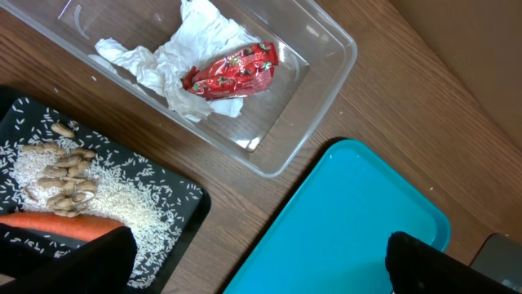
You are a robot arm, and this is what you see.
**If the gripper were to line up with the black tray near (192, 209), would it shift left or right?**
Left.

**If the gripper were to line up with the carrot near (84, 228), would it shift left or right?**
Left.

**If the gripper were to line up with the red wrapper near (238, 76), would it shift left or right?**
Left.

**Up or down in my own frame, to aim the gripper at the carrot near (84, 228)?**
Down.

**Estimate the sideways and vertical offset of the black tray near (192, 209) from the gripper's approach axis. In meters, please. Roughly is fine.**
0.10 m to the left, then 0.17 m down.

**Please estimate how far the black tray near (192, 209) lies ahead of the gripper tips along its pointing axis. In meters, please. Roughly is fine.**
0.22 m.

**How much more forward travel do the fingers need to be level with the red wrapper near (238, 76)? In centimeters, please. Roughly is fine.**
24 cm.

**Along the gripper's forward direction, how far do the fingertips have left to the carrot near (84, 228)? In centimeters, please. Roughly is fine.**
17 cm.

